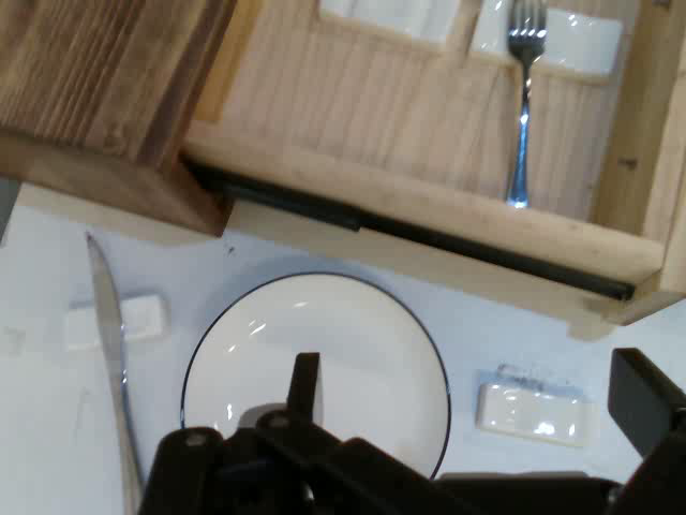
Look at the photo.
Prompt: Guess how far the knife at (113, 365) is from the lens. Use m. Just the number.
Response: 0.484

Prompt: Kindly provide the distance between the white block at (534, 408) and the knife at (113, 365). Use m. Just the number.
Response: 0.304

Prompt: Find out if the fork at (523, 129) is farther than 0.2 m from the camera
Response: Yes.

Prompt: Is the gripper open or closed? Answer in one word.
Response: Open

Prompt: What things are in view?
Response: A fork in an open drawer, a knife, a round plate, several small white rests and a black gripper are in view.

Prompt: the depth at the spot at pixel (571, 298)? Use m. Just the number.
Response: 0.465

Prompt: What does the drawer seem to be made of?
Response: The drawer seems to be made of wood.

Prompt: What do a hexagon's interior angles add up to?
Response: 720 degrees

